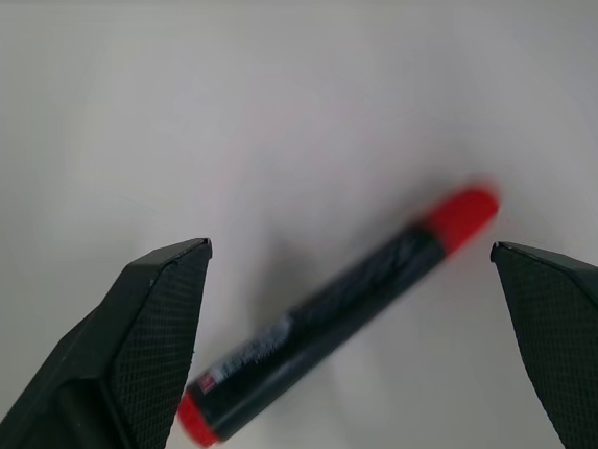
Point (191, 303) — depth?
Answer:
It's roughly 8.8cm from the lens.
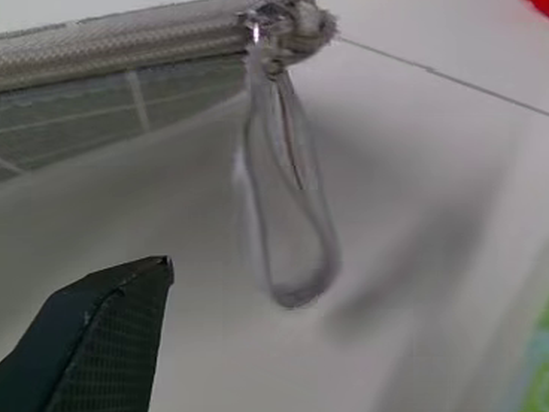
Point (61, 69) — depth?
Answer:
It's roughly 12.3cm from the lens.
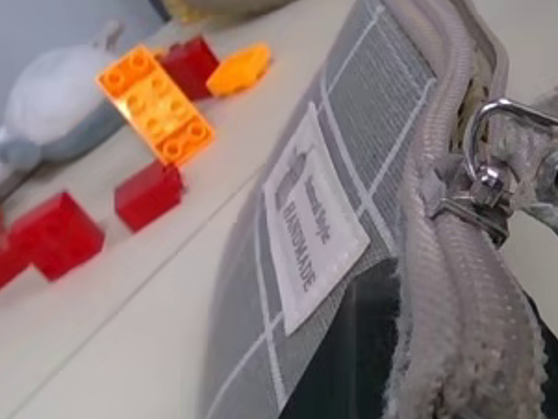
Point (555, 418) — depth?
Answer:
It's roughly 6.5cm from the lens.
